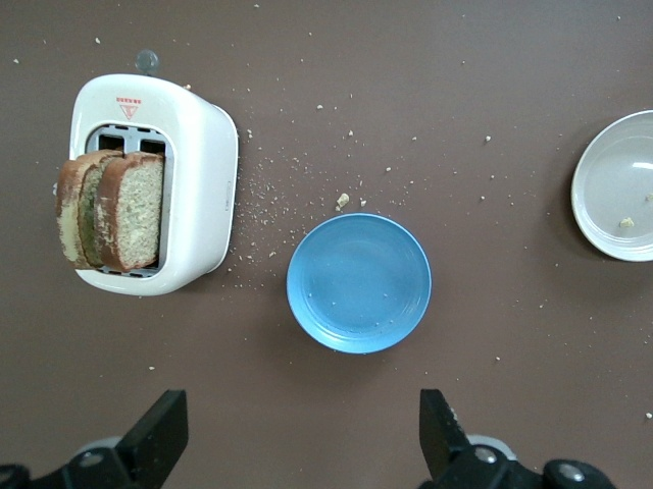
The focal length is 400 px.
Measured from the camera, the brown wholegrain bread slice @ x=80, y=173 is 328 mm away.
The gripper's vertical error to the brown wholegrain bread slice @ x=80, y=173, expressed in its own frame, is 110 mm up.
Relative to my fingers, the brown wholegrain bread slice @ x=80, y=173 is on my left.
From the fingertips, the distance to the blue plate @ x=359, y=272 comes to 397 mm.
